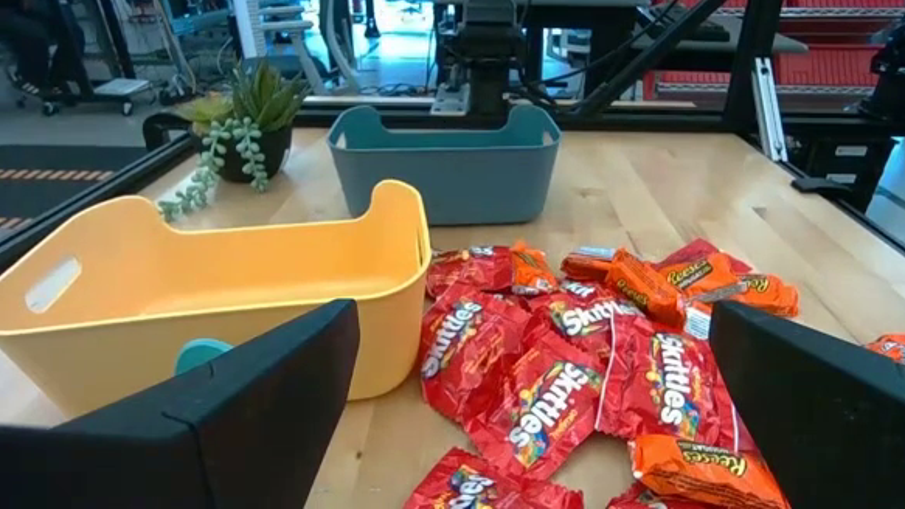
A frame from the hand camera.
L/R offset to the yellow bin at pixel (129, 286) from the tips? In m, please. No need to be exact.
left 0.25

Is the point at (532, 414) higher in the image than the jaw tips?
no

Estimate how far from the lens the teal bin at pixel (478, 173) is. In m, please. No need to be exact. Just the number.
0.43

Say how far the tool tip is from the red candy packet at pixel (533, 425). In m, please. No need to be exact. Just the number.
0.16

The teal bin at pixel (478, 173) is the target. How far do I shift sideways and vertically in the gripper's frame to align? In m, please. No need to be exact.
left 0.03, down 0.04

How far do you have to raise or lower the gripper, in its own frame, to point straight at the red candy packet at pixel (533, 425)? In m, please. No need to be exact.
down 0.12

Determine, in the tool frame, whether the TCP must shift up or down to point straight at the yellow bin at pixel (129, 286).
down

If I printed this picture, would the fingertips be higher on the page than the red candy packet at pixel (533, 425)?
yes

